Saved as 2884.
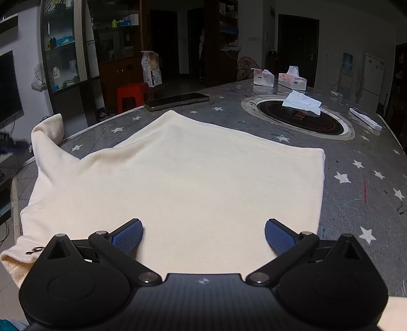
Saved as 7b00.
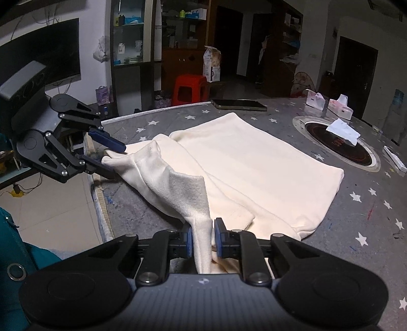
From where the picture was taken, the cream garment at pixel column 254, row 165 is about 28.4 centimetres away.
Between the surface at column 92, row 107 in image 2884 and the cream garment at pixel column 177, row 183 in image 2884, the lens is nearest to the cream garment at pixel column 177, row 183 in image 2884.
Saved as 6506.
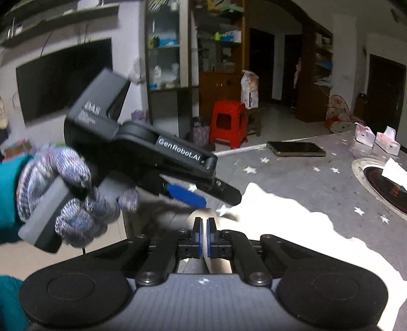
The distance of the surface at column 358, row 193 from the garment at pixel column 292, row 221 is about 20.9 centimetres.
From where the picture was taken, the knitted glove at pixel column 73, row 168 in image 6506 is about 12.3 centimetres away.
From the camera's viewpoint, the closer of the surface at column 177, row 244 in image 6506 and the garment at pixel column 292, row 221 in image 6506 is the surface at column 177, row 244 in image 6506.
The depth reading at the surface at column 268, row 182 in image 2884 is 19.3 centimetres.
